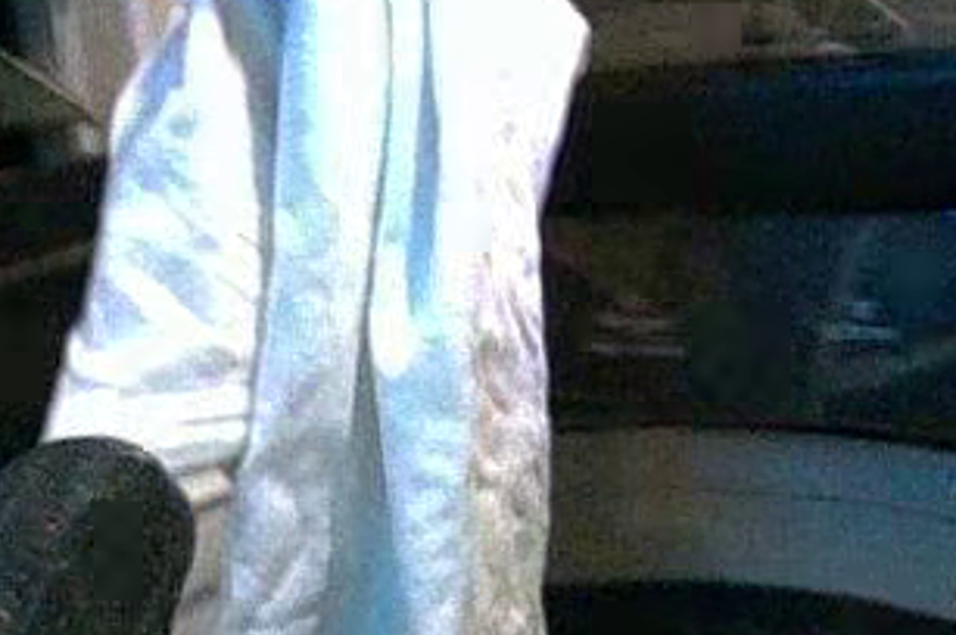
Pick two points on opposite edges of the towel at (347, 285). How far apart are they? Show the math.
True size ~ 12.1 cm
Opposite edges: (91, 281), (539, 288)
Apparent size = sqrt((539 - 91)**2 + (288 - 281)**2) = 448 px
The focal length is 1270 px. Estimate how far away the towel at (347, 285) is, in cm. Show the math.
Depth = focal length * true size / apparent size = 1270 * 12.1 / 448 = 34.3 cm
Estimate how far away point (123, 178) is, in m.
0.321
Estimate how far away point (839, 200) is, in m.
0.464
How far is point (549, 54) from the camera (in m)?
0.352
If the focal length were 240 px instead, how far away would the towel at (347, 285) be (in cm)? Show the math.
Depth = focal length * true size / apparent size = 240 * 12.1 / 448 = 6.5 cm
